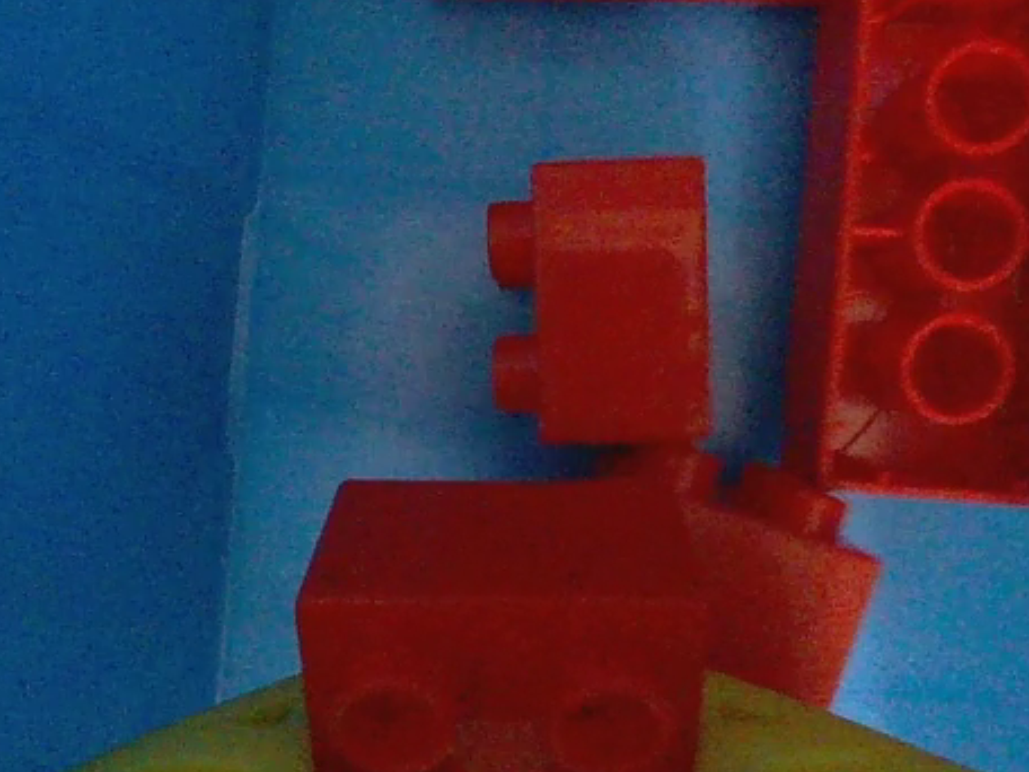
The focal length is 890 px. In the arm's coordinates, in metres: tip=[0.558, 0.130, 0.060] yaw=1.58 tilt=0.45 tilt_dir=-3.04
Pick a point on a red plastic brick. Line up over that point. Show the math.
Red plastic brick: at (504, 721)
Going straight down, the gripper lands at: (508, 718)
Gap right in the picture: about 0.001 m
Gap up in the picture: about 0.011 m
Picture right, in the arm's axes = (cos(yaw), sin(yaw)) = (cos(1.58), sin(1.58)) = (-0.009, 1.000)
Picture up, in the arm's axes = (-sin(yaw), cos(yaw)) = (-1.000, -0.009)
Move = gap right * picture right + gap up * picture up = 0.001 * (-0.009, 1.000) + 0.011 * (-1.000, -0.009) = (-0.011, 0.001) m
Goal = tip + move = (0.558, 0.130) + (-0.011, 0.001) = (0.547, 0.131) m
Length of the move = sqrt((-0.011)^2 + 0.001^2) = 0.011 m
Lined up before moving (within 0.02 m)? 0.011 < 0.02, so yes
